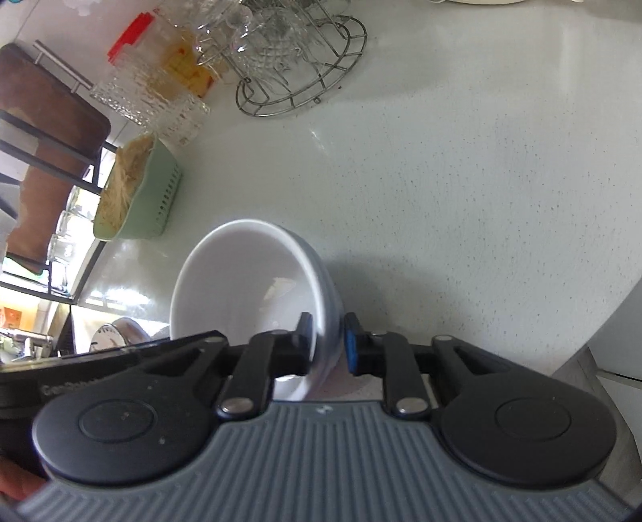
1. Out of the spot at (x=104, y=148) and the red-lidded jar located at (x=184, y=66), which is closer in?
The red-lidded jar located at (x=184, y=66).
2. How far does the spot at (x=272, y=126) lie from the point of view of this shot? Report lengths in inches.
11 in.
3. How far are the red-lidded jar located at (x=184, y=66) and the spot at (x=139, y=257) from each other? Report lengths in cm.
28 cm.
